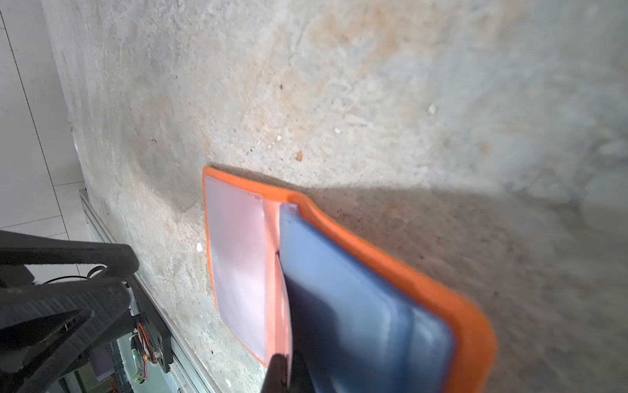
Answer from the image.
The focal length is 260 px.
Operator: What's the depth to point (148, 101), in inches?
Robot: 7.1 inches
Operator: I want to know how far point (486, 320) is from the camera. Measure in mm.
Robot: 73 millimetres
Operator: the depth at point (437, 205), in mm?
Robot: 75 millimetres
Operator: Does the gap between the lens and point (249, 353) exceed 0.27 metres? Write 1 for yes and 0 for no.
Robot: 0
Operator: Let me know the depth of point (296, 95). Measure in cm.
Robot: 9.8 centimetres
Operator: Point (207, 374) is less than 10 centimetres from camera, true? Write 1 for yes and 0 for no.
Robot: 0
